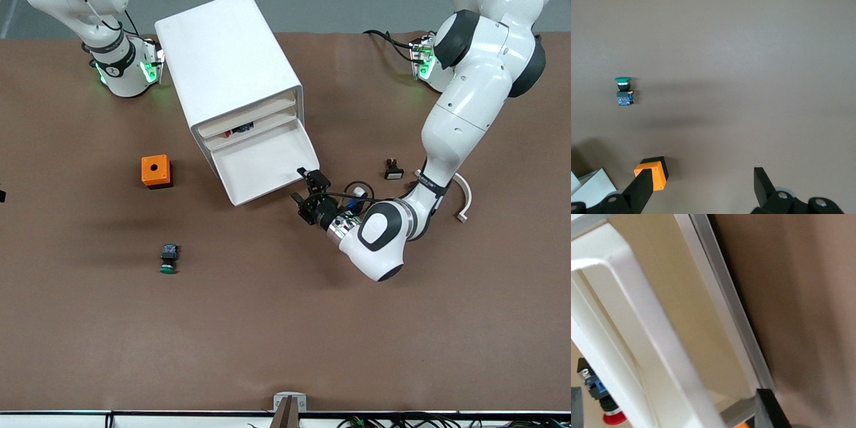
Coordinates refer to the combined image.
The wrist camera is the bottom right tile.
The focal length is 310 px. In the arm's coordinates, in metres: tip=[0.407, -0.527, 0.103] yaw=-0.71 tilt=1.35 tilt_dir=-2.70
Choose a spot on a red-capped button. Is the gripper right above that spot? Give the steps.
Red-capped button: pixel (613, 418)
Spot straight below the gripper: (828, 310)
Gap right in the image ≈ -0.029 m
Gap up in the image ≈ -0.199 m
Image right, in the arm's axes = (cos(yaw), sin(yaw)) = (cos(-0.71), sin(-0.71)) = (0.758, -0.652)
Image up, in the arm's axes = (-sin(yaw), cos(yaw)) = (0.652, 0.758)
Move = gap right · image right + gap up · image up = -0.029 · (0.758, -0.652) + (-0.199) · (0.652, 0.758) = (-0.152, -0.132) m
Target = tip + move = (0.407, -0.527) + (-0.152, -0.132) = (0.255, -0.659) m
Distance to move = √((-0.152)² + (-0.132)²) = 0.201 m
Lined up (within 0.02 m)? 0.201 ≥ 0.02, so no
